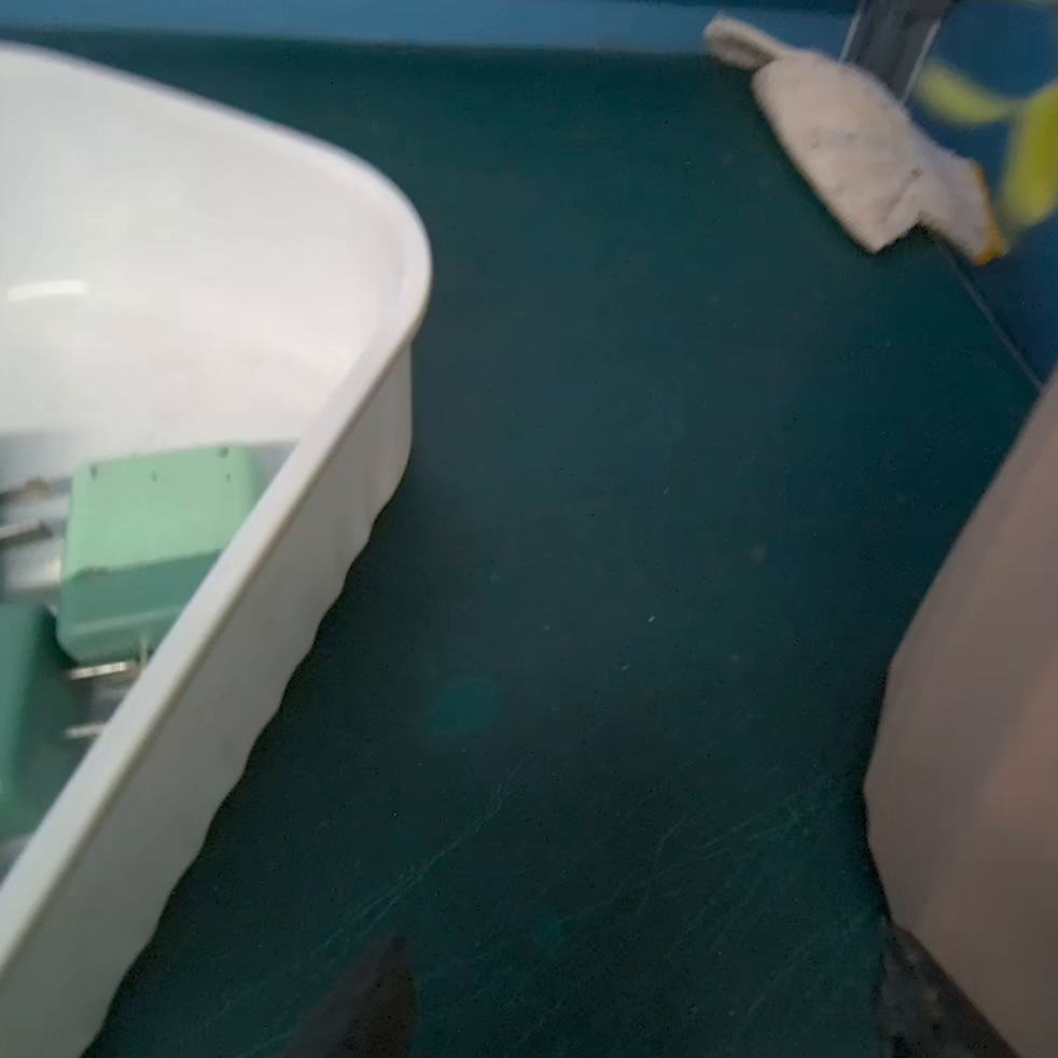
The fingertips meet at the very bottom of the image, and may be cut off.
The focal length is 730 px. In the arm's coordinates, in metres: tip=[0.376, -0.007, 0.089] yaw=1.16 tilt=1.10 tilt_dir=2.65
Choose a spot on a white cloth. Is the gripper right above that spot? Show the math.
White cloth: pixel (859, 154)
Where the gripper would land: (593, 1056)
Error right in the picture ≈ 0.109 m
Error up in the picture ≈ 0.338 m
Picture right, in the arm's axes = (cos(yaw), sin(yaw)) = (cos(1.16), sin(1.16)) = (0.399, 0.917)
Picture up, in the arm's axes = (-sin(yaw), cos(yaw)) = (-0.917, 0.399)
Move = error right × picture right + error up × picture up = 0.109 × (0.399, 0.917) + 0.338 × (-0.917, 0.399) = (-0.266, 0.235) m
Target = tip + move = (0.376, -0.007) + (-0.266, 0.235) = (0.110, 0.228) m
Distance to move = √((-0.266)² + 0.235²) = 0.355 m
Lined up (within 0.02 m)? 0.355 ≥ 0.02, so no
